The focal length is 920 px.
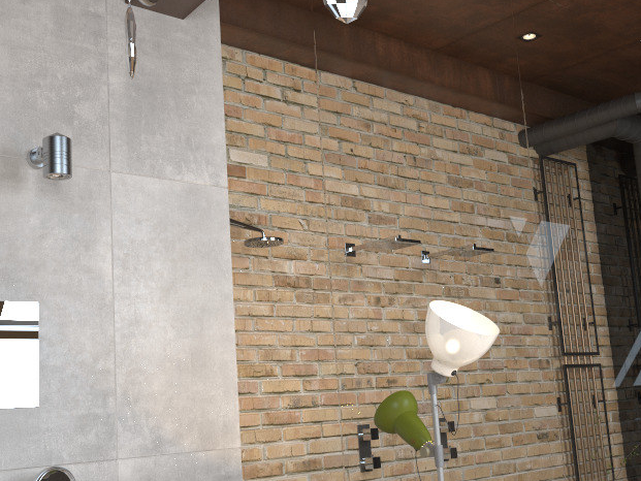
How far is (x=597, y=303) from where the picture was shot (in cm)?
475

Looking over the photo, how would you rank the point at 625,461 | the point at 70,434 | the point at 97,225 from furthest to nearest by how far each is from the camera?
the point at 625,461, the point at 97,225, the point at 70,434

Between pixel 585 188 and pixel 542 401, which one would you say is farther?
pixel 585 188

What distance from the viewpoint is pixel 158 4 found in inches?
156

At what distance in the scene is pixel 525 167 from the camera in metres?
4.55

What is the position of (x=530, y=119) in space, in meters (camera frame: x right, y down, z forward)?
(1.07, -0.62, 4.65)

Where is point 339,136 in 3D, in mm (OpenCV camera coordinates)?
(76, -419, 3703)

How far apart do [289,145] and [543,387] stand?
6.06ft

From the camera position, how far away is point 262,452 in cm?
446

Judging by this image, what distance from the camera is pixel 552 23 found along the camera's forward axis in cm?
498

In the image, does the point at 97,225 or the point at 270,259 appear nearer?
the point at 97,225

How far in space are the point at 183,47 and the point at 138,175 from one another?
660 mm

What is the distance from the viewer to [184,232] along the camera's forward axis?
12.7ft

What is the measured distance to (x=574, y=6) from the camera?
5.10 metres

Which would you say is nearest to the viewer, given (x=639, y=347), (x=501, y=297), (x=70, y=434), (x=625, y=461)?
(x=70, y=434)

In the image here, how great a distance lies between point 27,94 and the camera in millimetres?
3529

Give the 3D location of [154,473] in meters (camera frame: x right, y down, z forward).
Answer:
(-0.64, 0.90, 3.58)

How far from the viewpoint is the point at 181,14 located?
4055 mm

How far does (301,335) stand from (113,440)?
4.80ft

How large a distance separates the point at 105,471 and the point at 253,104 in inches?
84.5

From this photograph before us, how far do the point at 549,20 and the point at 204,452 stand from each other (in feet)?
9.70

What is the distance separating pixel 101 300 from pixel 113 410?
0.42 metres
